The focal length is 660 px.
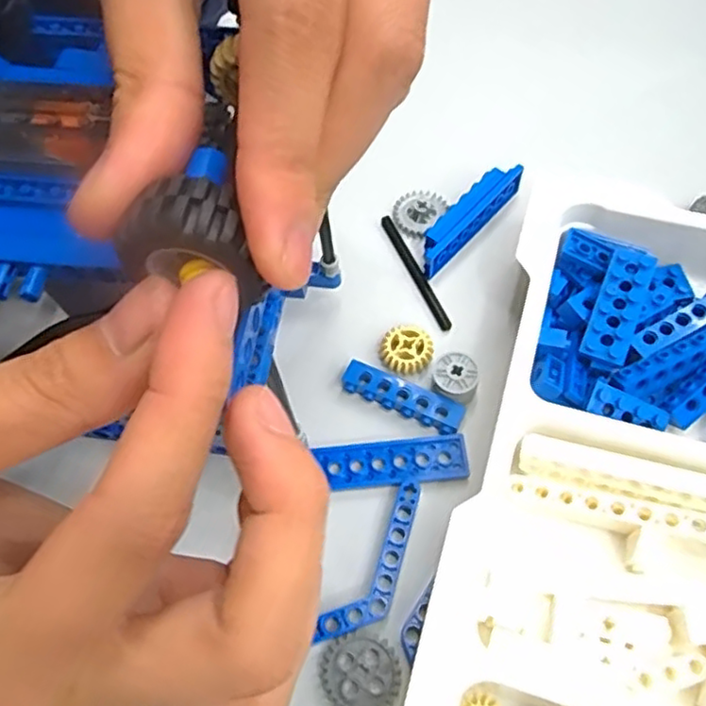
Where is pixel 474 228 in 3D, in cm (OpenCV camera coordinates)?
(5.2, -5.4, 28.3)

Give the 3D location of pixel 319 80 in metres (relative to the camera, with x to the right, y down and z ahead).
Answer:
(-0.006, -0.046, 0.112)

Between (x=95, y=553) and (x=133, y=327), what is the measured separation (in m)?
0.040

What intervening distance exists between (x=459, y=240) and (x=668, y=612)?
0.520 ft

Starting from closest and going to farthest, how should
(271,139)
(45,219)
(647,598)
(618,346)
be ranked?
(271,139) → (45,219) → (647,598) → (618,346)

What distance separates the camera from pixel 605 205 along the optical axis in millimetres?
253

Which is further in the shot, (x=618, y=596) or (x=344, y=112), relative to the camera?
(x=618, y=596)

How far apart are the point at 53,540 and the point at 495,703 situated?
0.146 m

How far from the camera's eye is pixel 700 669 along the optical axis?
0.652 ft

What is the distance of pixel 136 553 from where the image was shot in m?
0.110

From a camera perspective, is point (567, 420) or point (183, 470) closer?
point (183, 470)

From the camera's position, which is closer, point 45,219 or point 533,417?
point 45,219

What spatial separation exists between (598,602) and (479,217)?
0.516 ft

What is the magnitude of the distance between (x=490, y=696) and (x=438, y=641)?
0.028 m

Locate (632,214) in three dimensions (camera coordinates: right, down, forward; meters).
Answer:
(0.107, -0.053, 0.251)

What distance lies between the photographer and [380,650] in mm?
209

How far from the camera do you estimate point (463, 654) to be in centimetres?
18.6

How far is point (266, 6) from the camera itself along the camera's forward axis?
103 mm

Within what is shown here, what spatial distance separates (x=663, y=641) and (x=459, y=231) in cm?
16.7

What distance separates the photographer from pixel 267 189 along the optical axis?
11.2cm

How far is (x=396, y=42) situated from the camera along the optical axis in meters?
0.113

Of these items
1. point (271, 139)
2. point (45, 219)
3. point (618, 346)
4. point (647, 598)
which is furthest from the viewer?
point (618, 346)

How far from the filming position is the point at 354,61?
11.4 centimetres
